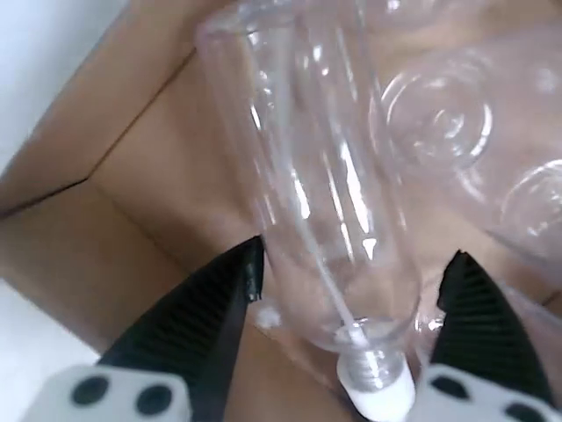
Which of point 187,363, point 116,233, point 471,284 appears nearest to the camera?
point 187,363

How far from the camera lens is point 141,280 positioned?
131mm

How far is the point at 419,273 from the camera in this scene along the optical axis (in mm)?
157

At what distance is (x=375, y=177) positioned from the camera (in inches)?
5.58

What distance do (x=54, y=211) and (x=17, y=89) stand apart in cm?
5.8

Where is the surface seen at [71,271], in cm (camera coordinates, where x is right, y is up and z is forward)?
(-6.1, -1.7, 11.1)

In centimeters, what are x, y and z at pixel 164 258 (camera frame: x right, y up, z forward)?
(-4.7, -1.8, 15.0)

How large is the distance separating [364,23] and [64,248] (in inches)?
4.67

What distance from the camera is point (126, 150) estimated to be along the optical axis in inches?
5.69

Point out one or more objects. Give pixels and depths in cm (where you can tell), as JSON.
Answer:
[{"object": "box floor", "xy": [78, 237], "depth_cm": 12.2}, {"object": "clear bottle", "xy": [307, 194]}]

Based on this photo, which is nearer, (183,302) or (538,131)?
(183,302)

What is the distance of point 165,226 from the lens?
15.2 cm

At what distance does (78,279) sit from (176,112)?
0.065 meters

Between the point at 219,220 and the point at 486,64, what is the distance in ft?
0.367

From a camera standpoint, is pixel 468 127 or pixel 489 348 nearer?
pixel 489 348

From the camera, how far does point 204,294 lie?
108 mm

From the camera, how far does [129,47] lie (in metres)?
0.096

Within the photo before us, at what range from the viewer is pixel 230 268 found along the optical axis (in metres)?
0.119
